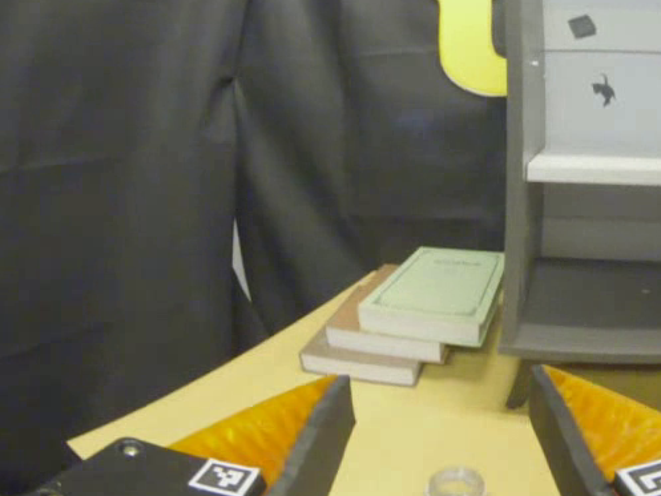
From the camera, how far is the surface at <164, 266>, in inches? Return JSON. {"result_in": 38.1}
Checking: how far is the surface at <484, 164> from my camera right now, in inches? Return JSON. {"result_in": 33.6}
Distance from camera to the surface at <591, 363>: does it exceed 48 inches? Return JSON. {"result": false}
